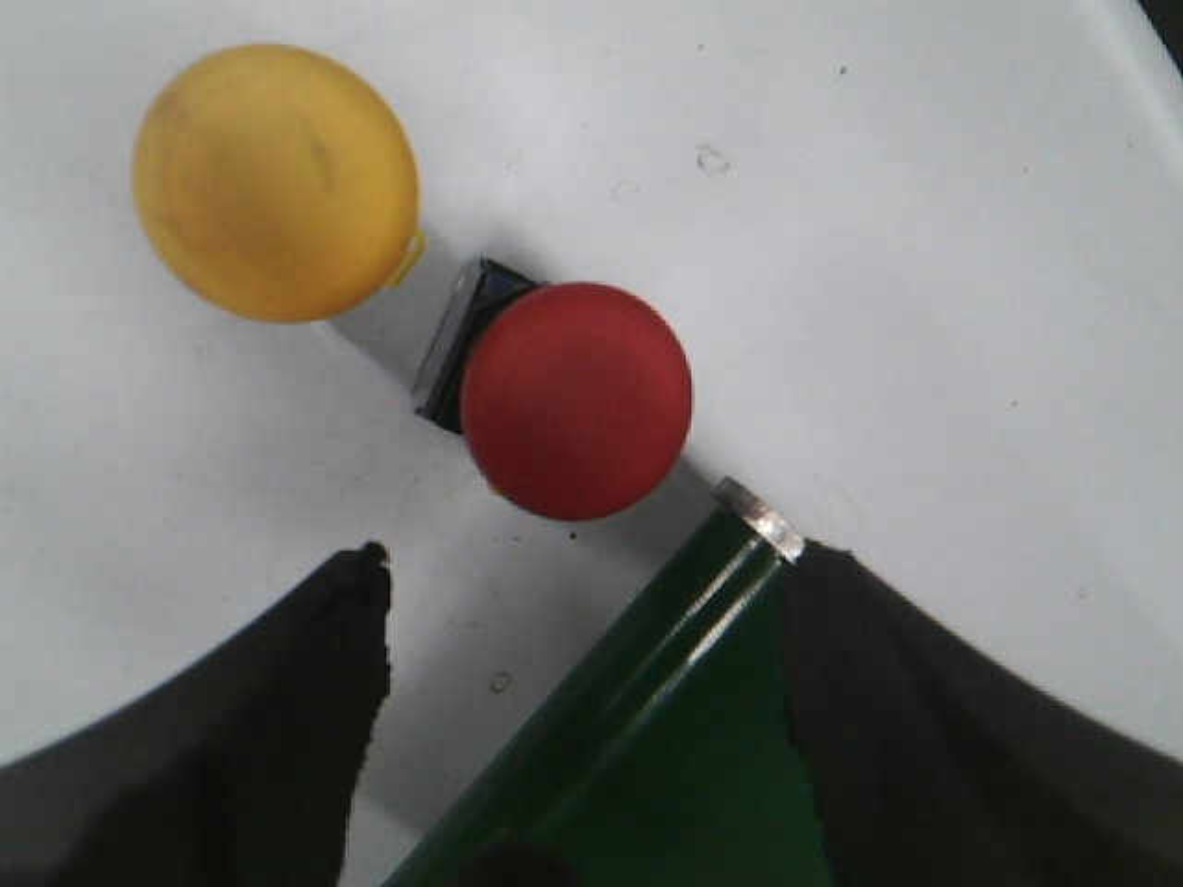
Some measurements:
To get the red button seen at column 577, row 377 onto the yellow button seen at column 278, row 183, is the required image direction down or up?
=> Up.
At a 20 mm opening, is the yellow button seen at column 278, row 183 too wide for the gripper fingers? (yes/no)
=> Yes.
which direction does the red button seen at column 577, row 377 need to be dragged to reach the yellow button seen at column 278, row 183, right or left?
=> Left.
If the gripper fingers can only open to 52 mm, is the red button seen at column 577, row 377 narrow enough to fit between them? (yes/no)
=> Yes.
